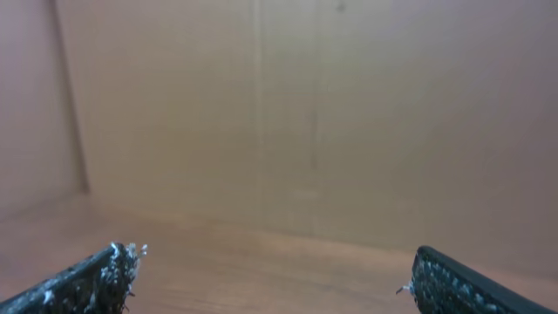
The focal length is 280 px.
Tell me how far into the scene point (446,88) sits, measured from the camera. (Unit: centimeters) The distance from the camera to point (446,88) is 52.2 centimeters.
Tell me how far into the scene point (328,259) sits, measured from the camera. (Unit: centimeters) The distance from the camera to point (328,259) is 61.3 centimeters.
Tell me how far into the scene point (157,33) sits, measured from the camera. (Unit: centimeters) The distance from the camera to point (157,33) is 74.3 centimeters.
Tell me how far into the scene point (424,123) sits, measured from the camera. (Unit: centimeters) The distance from the camera to point (424,123) is 55.1 centimeters.
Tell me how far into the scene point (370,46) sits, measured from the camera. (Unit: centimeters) The distance from the camera to point (370,46) is 55.4 centimeters.
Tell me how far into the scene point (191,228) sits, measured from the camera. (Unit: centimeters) The distance from the camera to point (191,228) is 75.9 centimeters.
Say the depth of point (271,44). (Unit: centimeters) The distance between the camera and point (271,44) comes out to 63.1 centimeters.
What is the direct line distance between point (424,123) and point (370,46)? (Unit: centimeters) The direct distance between point (424,123) and point (370,46) works out to 18.3 centimeters.
